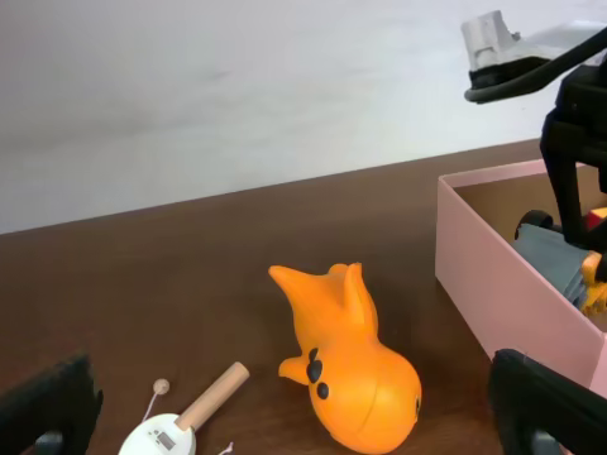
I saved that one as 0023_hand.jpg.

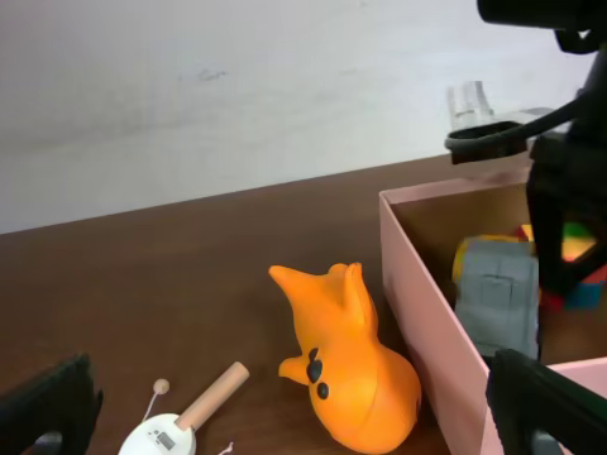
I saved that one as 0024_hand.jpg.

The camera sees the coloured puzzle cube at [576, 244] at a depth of 26.3cm.
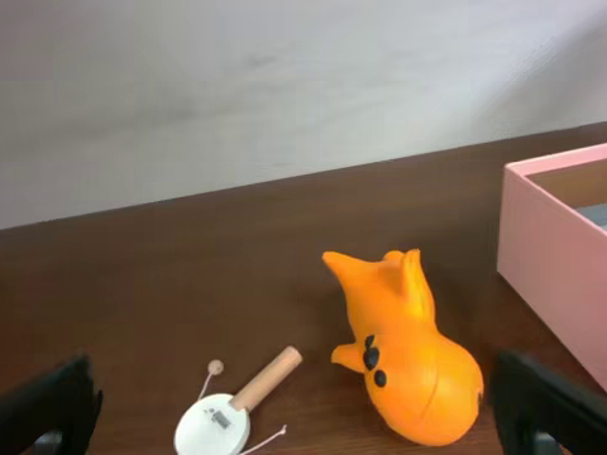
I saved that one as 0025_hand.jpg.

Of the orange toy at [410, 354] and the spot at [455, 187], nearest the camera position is the orange toy at [410, 354].
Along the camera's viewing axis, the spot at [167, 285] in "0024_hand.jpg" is 43.4cm out.
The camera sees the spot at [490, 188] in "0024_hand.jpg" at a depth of 33.7cm.
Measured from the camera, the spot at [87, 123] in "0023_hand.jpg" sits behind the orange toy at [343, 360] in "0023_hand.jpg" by 32.5cm.
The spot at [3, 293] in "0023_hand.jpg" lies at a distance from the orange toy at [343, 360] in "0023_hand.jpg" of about 43.9cm.
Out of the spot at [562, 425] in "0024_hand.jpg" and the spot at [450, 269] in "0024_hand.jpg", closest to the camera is the spot at [562, 425] in "0024_hand.jpg".
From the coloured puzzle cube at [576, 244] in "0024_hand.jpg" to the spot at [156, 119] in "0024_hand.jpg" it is 51.0cm.
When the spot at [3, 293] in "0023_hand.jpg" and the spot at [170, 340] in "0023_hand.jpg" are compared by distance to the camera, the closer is the spot at [170, 340] in "0023_hand.jpg".
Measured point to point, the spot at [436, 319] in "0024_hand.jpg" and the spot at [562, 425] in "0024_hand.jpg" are 16.2cm apart.
